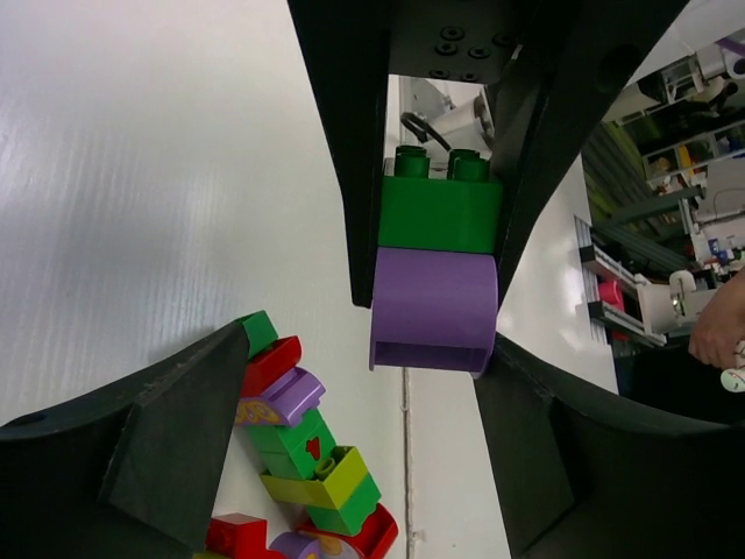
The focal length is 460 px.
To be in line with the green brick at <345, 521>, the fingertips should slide 1.1 cm to the left.
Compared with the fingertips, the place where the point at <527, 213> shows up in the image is higher.
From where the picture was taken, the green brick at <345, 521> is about 25.4 cm away.
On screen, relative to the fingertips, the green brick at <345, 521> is lower.
